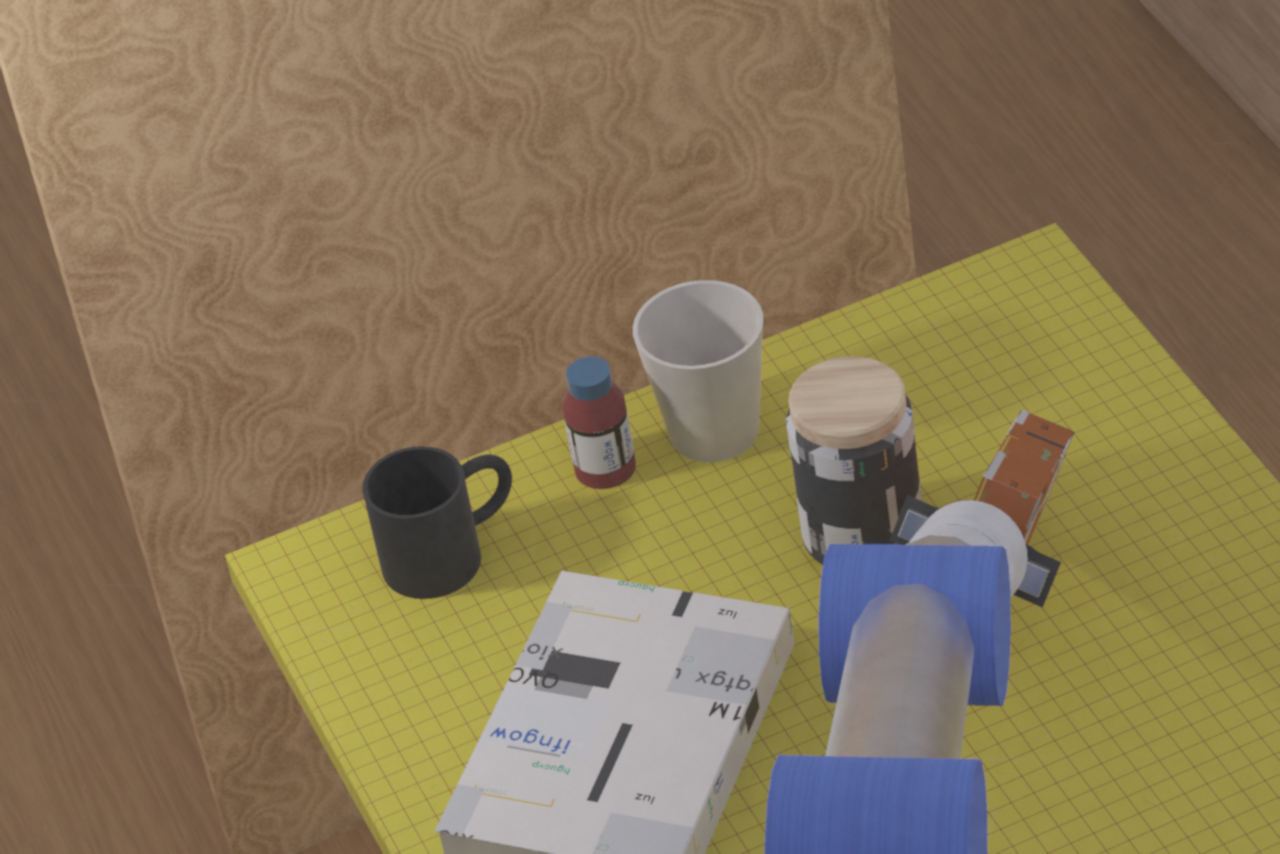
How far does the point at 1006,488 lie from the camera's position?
2630mm

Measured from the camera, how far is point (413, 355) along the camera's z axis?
3.27 meters

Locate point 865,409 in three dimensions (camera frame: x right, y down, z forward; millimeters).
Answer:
(146, -11, 2742)

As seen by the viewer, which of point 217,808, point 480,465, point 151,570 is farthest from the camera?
point 217,808

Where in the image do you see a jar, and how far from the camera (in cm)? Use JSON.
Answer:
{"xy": [851, 452], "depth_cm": 273.9}

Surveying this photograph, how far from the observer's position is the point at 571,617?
2.78 m

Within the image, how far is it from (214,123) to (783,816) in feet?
3.60

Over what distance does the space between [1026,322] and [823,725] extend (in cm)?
39.8

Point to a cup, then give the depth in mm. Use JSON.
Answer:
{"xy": [704, 366], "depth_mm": 2838}

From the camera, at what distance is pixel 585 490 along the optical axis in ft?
9.55

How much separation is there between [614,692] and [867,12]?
74.6 centimetres

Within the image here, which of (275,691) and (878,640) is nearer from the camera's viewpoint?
(878,640)

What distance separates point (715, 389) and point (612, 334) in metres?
0.49

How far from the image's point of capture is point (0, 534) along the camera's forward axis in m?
3.88

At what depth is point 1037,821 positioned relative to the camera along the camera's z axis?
2.64 m

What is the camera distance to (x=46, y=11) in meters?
2.94

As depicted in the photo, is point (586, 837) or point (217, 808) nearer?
point (586, 837)

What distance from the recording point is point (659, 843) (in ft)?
8.61

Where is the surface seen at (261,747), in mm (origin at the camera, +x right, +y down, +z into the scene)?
(-309, 262, 3458)
